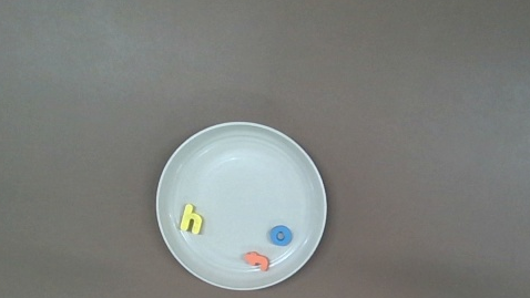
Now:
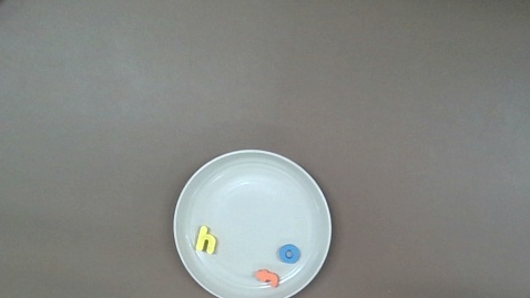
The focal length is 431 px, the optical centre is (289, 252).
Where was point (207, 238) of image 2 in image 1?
[193, 217]
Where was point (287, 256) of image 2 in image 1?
[278, 238]
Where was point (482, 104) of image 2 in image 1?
[491, 80]
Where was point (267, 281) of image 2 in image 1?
[257, 265]
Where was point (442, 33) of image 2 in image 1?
[452, 0]
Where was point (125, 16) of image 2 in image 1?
out of view
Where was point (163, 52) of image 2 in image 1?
[145, 9]
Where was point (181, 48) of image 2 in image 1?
[165, 5]
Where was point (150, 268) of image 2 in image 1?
[130, 249]
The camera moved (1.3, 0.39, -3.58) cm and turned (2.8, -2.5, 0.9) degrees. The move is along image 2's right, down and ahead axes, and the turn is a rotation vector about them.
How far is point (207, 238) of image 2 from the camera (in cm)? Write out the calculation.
In image 1: (193, 217)
Lens distortion: small
Without the rotation = (193, 217) rotated by (-2.8, 2.5, -0.9) degrees = (212, 240)
Parallax in x = 212 - 207 = 5 px, too small to triangulate
Depth ≈ 56.0 cm
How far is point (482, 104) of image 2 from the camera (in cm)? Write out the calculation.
In image 1: (491, 80)
Lens distortion: small
Without the rotation = (491, 80) rotated by (-2.8, 2.5, -0.9) degrees = (508, 97)
Parallax in x = 508 - 482 = 26 px
Pixels from centre = 508 - 289 = 219 px
Depth = (focal length * move right - pixels from centre * move ahead) / parallax = (431 * 1.3 - 219 * (-3.58)) / 26 = (560.3 - (-784.02)) / 26 = 1344.32 / 26 = 51.7 cm
